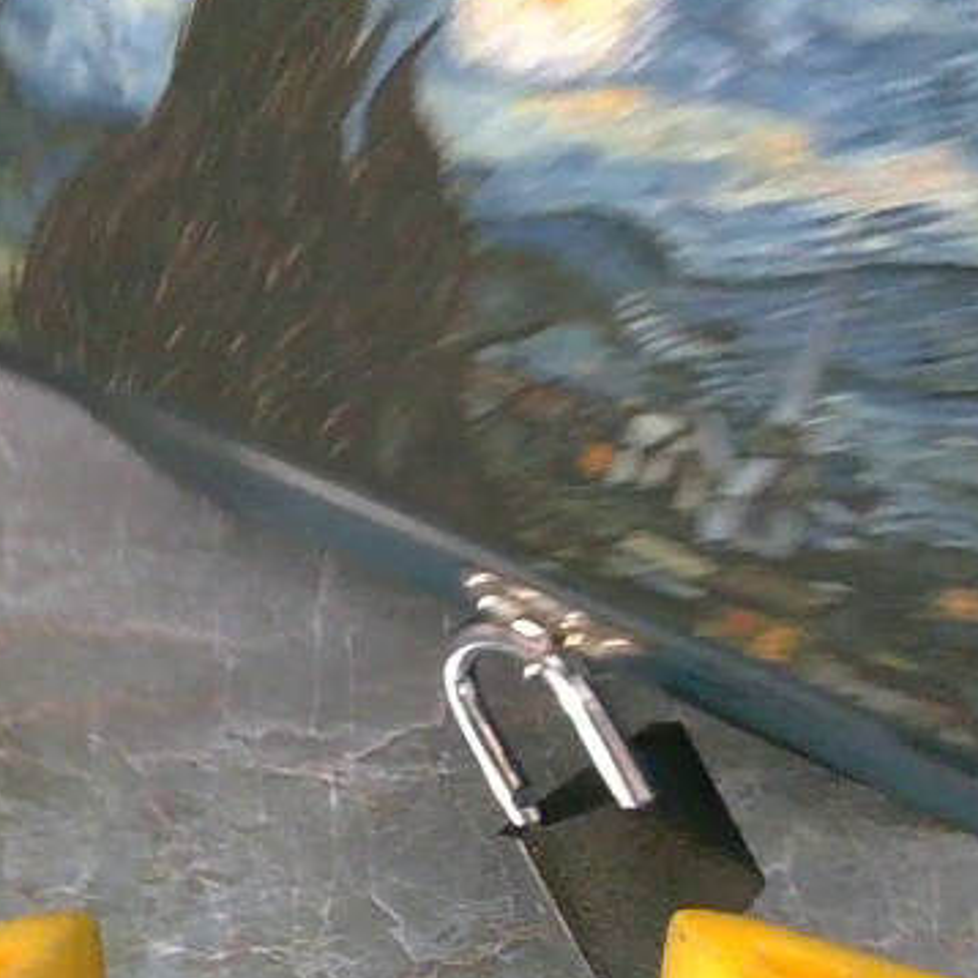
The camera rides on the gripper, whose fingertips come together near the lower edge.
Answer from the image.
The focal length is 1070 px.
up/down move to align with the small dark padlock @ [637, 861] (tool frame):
30 millimetres down.
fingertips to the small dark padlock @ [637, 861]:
66 millimetres.
